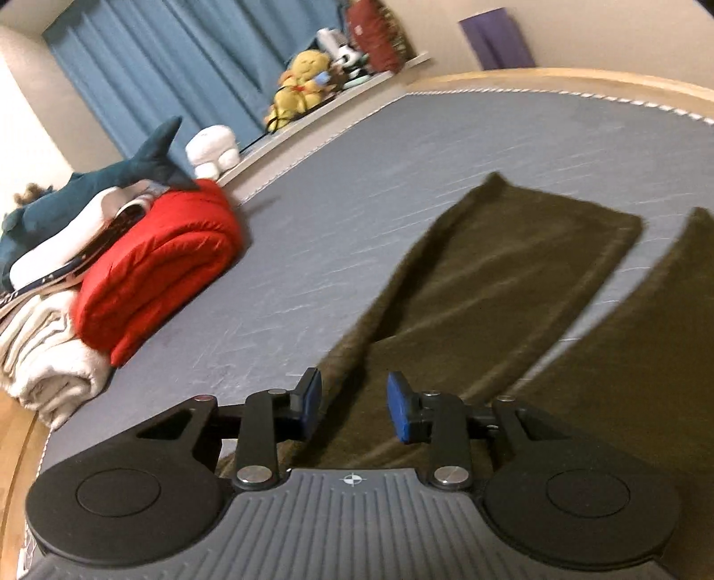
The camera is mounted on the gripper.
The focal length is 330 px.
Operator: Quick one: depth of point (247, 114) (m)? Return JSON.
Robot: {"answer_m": 1.65}
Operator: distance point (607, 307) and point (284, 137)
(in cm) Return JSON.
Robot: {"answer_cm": 131}
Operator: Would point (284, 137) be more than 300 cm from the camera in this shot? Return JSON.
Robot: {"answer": false}
